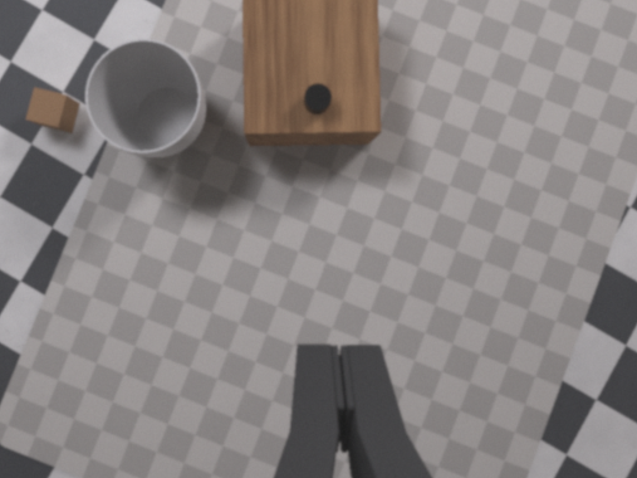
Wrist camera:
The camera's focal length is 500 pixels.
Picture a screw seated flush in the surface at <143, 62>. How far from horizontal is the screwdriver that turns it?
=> 8°
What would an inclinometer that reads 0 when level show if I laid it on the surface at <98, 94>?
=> 88°
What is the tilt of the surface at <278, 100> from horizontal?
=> 0°
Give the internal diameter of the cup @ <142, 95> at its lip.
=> 0.07 m
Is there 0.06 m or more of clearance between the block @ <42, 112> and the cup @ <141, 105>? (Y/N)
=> N
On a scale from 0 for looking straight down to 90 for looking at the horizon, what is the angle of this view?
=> 4°
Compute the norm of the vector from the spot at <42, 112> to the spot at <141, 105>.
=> 0.07 m
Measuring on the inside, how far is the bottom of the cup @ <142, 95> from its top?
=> 0.06 m
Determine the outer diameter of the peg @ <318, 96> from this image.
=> 0.02 m
